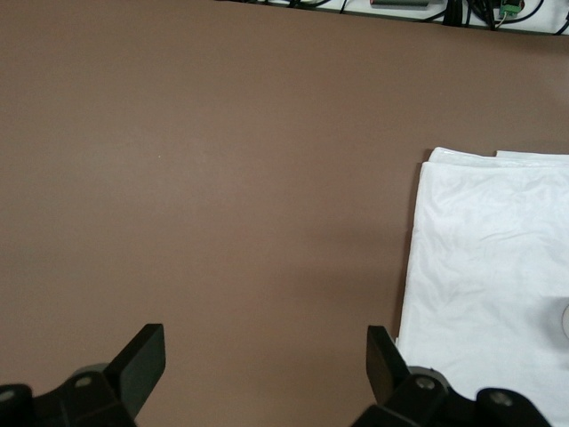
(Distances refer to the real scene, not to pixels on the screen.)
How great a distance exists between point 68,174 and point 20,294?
221 mm

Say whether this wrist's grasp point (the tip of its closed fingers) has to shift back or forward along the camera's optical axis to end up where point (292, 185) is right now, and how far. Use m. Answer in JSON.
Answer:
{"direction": "forward", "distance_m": 0.421}

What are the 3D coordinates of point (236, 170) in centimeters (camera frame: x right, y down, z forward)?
(-8.6, -7.9, 58.2)

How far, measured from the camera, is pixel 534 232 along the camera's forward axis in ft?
1.932

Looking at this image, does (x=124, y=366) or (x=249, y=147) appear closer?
(x=124, y=366)

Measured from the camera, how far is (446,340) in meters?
0.591

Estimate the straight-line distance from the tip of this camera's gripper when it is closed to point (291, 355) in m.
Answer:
0.468

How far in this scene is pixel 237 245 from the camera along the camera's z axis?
58.8cm

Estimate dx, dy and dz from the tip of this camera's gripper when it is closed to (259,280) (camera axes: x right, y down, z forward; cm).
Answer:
(-3.8, 4.6, 42.7)

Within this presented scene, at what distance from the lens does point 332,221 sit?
59.0 cm

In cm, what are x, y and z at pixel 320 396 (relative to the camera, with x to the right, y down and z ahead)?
(5.8, 31.4, 60.1)

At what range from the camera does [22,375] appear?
1.934 feet

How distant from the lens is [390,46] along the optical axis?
0.579 metres

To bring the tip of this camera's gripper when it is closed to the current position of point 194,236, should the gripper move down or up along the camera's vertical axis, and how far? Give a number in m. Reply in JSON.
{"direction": "up", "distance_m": 0.030}

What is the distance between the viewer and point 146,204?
0.582 m

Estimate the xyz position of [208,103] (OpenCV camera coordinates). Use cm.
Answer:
(-13.2, -19.1, 57.7)

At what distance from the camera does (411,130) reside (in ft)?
1.922

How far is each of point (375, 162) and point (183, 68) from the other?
359mm

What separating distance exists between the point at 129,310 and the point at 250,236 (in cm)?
24.4

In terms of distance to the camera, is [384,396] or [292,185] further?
[292,185]

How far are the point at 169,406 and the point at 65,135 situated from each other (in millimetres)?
496

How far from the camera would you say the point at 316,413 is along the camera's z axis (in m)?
0.602

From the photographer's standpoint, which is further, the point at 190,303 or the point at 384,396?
the point at 190,303

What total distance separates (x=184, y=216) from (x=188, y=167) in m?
0.083

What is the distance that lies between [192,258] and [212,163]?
165mm
